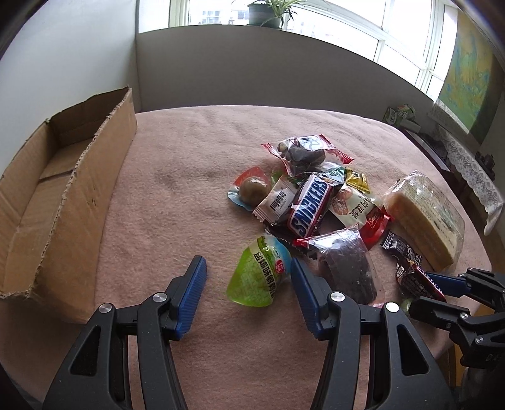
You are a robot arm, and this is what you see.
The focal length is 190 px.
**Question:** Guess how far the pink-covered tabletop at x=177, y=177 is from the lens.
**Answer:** around 17.3 centimeters

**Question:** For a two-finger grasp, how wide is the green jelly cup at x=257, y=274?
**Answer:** around 2.6 centimeters

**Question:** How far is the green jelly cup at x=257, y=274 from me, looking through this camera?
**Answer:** around 9.9 centimeters

